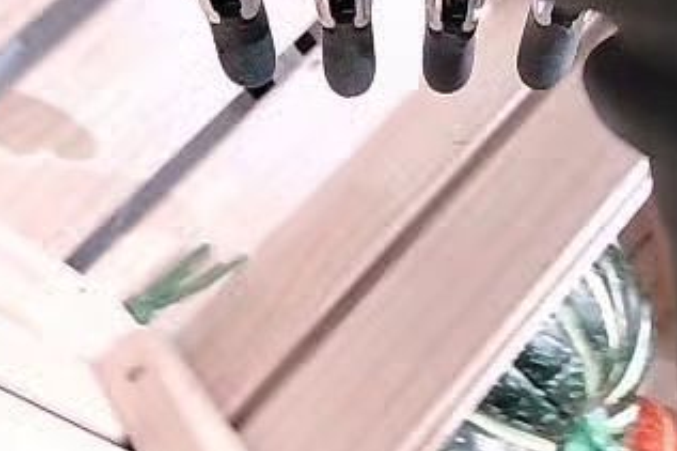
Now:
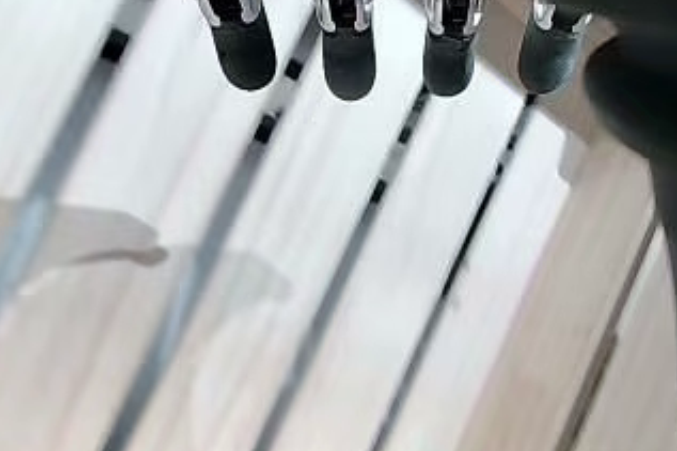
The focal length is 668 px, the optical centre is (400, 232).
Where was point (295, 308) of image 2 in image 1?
out of view
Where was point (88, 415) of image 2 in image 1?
out of view
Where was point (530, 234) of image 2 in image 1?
hidden
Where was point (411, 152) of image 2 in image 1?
out of view
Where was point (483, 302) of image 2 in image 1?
hidden
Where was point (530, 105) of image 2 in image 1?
out of view
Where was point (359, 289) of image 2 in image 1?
out of view
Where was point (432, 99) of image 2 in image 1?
out of view
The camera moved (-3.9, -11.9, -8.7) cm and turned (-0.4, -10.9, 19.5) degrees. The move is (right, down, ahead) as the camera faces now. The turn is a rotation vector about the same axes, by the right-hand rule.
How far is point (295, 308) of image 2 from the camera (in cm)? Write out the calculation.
In image 1: out of view, so can't triangulate
Depth by eye ≈ 34.3 cm
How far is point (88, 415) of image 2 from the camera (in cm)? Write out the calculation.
In image 1: out of view, so can't triangulate
Depth by eye ≈ 30.3 cm
